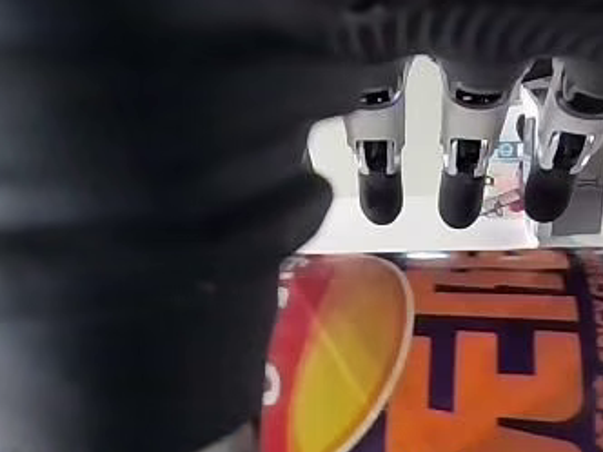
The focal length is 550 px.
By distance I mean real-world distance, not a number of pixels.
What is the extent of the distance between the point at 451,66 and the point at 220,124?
0.085 meters

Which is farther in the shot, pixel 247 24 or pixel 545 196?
pixel 545 196

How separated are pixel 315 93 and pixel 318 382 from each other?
53 millimetres

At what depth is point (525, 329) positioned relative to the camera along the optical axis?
92 mm

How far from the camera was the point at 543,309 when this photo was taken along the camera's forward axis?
9.4cm

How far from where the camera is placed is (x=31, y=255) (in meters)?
0.052

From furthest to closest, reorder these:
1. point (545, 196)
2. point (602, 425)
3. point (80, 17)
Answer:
point (545, 196) → point (602, 425) → point (80, 17)

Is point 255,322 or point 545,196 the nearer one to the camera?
point 255,322

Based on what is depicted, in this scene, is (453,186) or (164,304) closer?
(164,304)

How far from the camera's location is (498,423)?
0.273ft

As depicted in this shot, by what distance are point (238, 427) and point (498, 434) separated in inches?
1.74

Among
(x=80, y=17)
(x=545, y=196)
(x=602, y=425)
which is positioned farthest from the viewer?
(x=545, y=196)

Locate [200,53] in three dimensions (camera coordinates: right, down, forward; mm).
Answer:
(-8, -14, 49)

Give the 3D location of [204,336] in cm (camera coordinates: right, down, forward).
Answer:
(-1.0, 1.2, 5.8)

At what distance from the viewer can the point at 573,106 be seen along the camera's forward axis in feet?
0.396

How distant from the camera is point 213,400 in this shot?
0.061 metres

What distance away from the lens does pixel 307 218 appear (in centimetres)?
6.2

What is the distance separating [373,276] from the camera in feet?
0.347

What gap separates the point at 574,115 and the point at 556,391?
69 millimetres

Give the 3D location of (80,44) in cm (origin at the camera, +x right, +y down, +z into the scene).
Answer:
(-1.6, -1.3, 4.6)

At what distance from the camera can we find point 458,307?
0.098 meters

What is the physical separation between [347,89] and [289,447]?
0.058 m

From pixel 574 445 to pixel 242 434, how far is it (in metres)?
0.053
